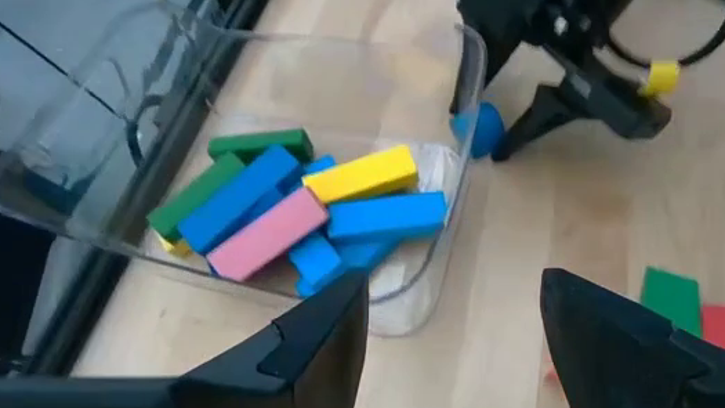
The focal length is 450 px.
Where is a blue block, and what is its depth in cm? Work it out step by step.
Position in the image: (211, 224)
Opposite edges: (188, 243), (292, 156)
Span in the image = √((292 − 188)² + (243 − 156)²) = 136 px
Real span ≈ 8.9 cm
Depth = focal length × real span ÷ span in the image = 450 × 8.9 ÷ 136 = 29.4 cm
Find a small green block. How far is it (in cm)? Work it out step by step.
Position in the image: (249, 144)
Opposite edges: (209, 148), (312, 145)
Span in the image = √((312 − 209)² + (148 − 145)²) = 103 px
Real span ≈ 7.8 cm
Depth = focal length × real span ÷ span in the image = 450 × 7.8 ÷ 103 = 34.1 cm
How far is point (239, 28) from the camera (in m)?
0.423
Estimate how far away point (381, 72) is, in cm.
38.9
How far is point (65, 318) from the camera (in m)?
0.304
